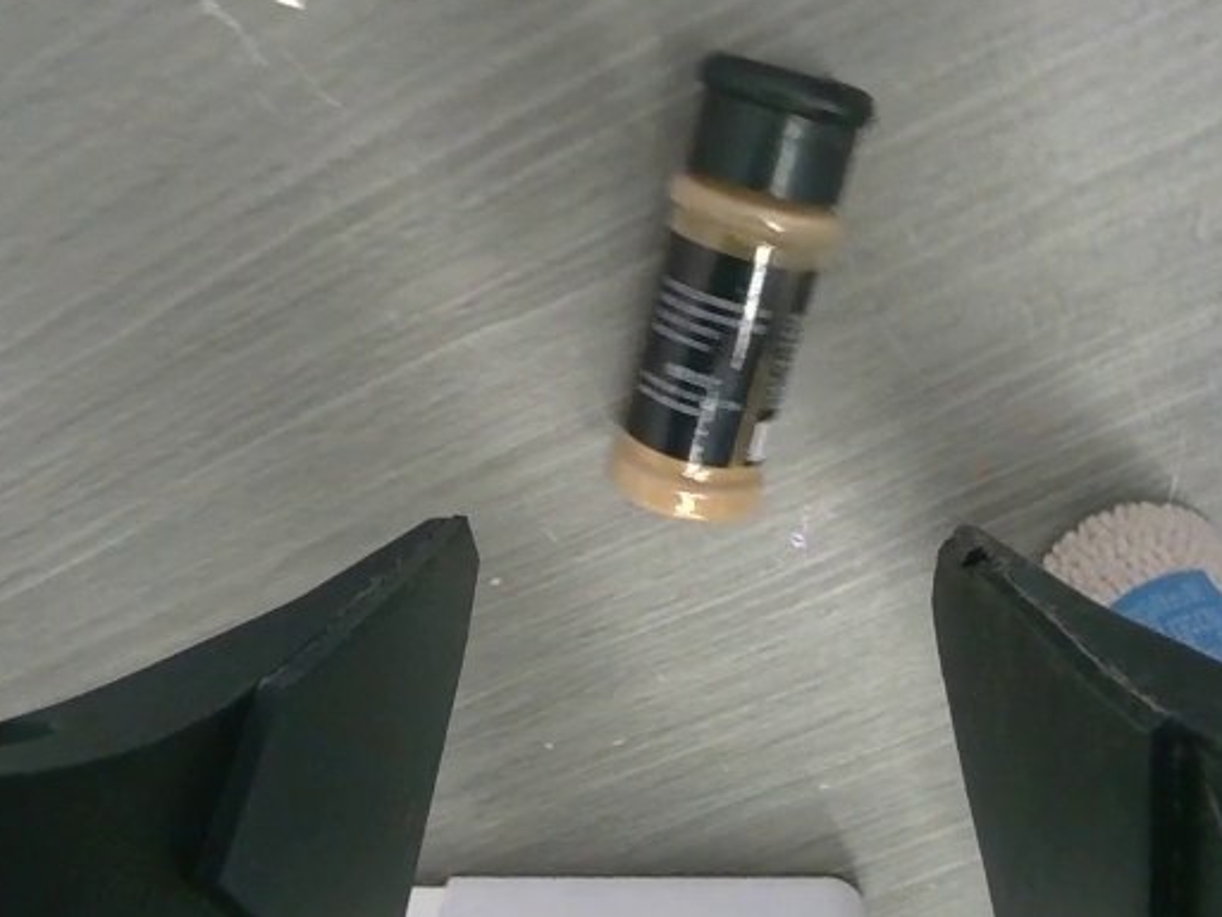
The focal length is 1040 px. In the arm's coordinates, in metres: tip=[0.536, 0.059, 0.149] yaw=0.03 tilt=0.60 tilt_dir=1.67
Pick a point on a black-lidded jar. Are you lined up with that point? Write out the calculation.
Black-lidded jar: at (760, 185)
Where the gripper would land, going straight down: (719, 388)
Gap right in the image ≈ 0.008 m
Gap up in the image ≈ 0.046 m
Image right, in the arm's axes = (cos(yaw), sin(yaw)) = (cos(0.03), sin(0.03)) = (1.000, 0.030)
Image up, in the arm's axes = (-sin(yaw), cos(yaw)) = (-0.030, 1.000)
Move = gap right × image right + gap up × image up = 0.008 × (1.000, 0.030) + 0.046 × (-0.030, 1.000) = (0.007, 0.046) m
Target = tip + move = (0.536, 0.059) + (0.007, 0.046) = (0.543, 0.105) m
Length of the move = √(0.007² + 0.046²) = 0.047 m
Lined up (within 0.02 m)? 0.047 ≥ 0.02, so no
